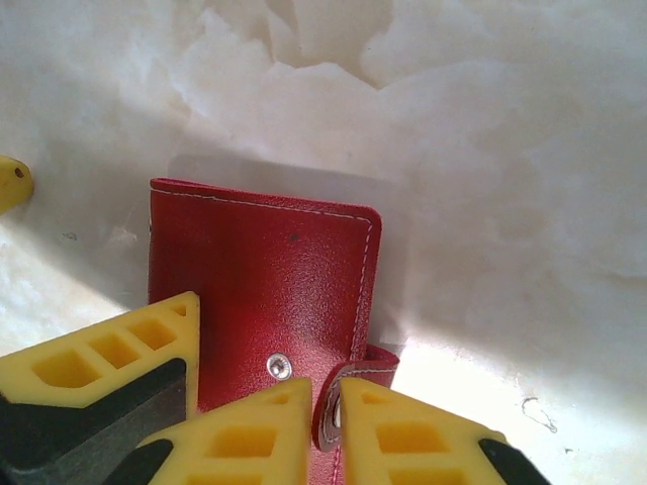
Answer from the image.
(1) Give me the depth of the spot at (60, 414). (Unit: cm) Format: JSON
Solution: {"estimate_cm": 7.3}
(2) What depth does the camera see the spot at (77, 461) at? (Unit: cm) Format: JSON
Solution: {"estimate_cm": 7.0}
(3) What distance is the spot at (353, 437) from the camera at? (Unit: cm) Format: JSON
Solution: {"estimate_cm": 6.5}
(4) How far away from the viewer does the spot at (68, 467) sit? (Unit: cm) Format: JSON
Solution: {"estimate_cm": 6.9}
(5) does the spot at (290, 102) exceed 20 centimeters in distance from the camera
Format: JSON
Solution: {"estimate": false}
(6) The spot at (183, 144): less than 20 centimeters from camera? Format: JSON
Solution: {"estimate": true}
